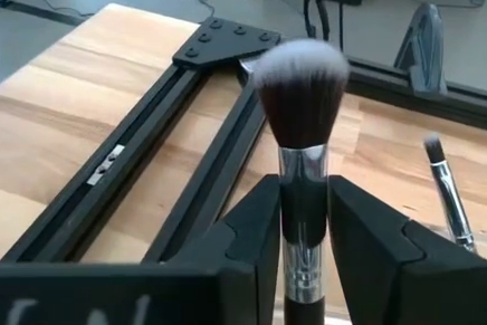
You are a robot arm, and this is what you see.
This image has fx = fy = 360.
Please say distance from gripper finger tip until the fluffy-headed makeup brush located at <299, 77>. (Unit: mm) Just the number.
40
